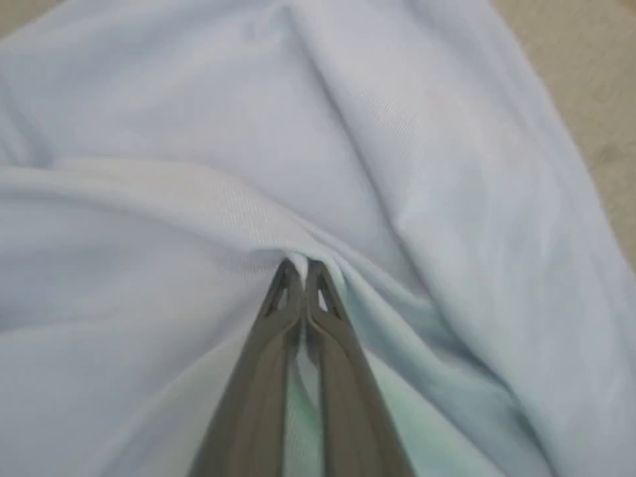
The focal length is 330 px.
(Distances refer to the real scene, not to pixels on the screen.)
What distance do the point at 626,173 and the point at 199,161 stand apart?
18.3 cm

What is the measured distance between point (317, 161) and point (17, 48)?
5.41 inches

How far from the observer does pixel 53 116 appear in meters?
0.125

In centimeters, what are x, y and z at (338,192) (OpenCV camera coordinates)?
(0.8, -1.7, 12.4)

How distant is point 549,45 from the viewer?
0.160 metres

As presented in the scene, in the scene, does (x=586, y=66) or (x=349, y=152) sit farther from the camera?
(x=586, y=66)

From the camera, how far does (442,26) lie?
13.5 centimetres

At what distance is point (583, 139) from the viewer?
0.493 feet

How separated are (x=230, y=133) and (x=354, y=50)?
0.058m

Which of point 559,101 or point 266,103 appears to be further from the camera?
point 559,101

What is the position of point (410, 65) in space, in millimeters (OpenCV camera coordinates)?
(36, -67, 128)

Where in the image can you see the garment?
[197, 199]

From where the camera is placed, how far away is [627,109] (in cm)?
15.7

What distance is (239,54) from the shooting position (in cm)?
13.3

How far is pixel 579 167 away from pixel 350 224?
93 millimetres

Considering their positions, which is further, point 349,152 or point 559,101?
point 559,101

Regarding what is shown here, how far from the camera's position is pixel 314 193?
12.4 cm

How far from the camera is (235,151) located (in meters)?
0.127
